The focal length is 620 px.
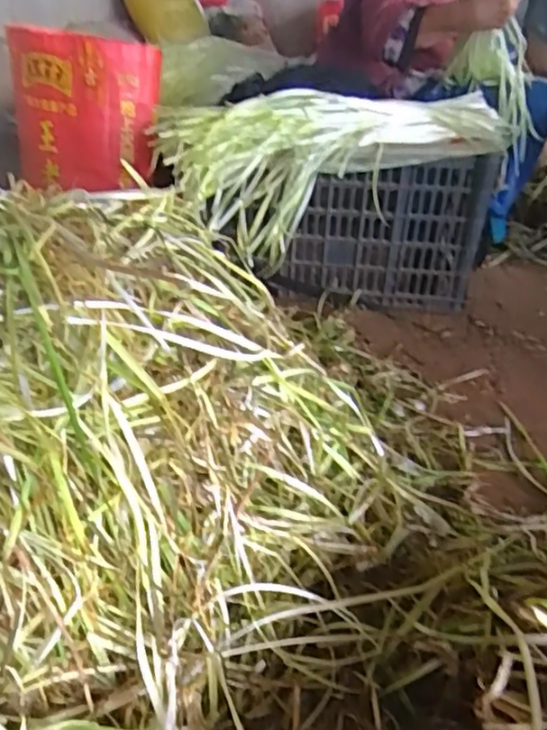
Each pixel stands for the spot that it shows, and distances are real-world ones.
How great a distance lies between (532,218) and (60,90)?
3.633 ft

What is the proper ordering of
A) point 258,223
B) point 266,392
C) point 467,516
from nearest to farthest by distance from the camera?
point 266,392 < point 467,516 < point 258,223

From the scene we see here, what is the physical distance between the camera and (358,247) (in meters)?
1.189

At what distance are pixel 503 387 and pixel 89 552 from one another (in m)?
0.764

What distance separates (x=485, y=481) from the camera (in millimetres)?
814

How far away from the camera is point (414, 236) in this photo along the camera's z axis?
1.174m

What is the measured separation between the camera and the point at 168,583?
20.24 inches

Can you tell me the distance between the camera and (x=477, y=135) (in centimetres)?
116.1

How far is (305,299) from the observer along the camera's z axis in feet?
4.033

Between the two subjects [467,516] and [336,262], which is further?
[336,262]

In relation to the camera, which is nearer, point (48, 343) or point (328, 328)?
point (48, 343)

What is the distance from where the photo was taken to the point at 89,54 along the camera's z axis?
1185mm

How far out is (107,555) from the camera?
48.8 centimetres

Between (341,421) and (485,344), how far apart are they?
61.2cm

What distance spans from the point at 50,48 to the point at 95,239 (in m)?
0.863

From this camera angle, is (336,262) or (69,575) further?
(336,262)

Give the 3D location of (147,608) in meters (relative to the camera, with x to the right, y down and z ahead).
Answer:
(-0.108, 0.210, 0.510)

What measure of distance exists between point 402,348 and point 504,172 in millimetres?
334

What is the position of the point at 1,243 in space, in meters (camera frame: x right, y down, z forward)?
(-0.225, -0.098, 0.527)

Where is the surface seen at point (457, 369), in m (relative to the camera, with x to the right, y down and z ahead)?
(0.312, 0.012, 1.056)

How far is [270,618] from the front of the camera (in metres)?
0.522

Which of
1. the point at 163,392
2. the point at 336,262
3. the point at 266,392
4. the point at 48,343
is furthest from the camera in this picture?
the point at 336,262

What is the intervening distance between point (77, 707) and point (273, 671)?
166 millimetres
